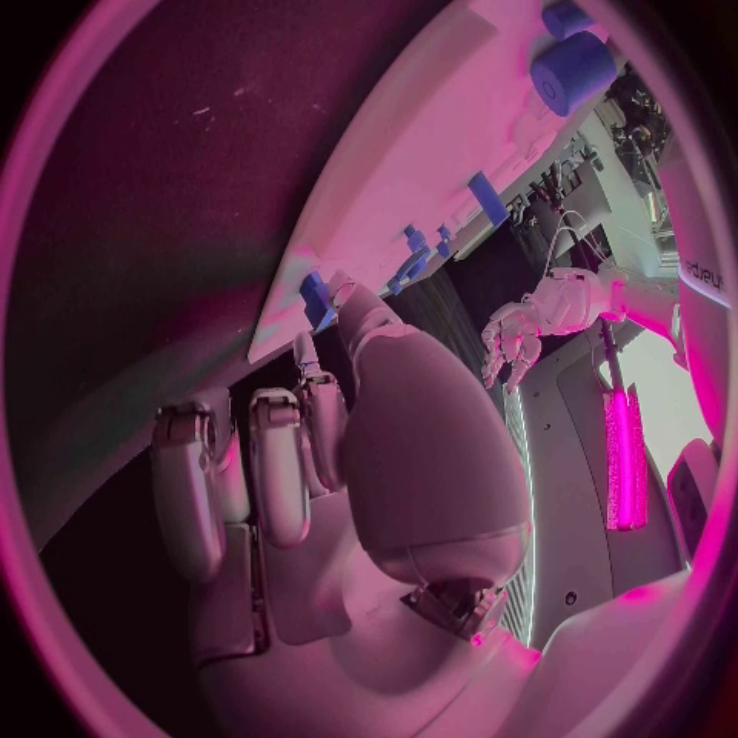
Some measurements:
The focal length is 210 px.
Between the point at (223, 360) and the point at (272, 194), the one lying at greater depth is the point at (223, 360).
Measured from the camera, the point at (538, 391) is 80 inches away.
The camera is separated from the point at (315, 240) by 3 inches.
The difference in camera distance, the point at (529, 398) minus the point at (311, 252), is 78 inches.
In the real scene, the point at (315, 240) and the point at (223, 360) are separated by 4 inches, point to point.
In the real scene, the point at (538, 391) and the point at (359, 159) are separated by 116 inches, point to point.
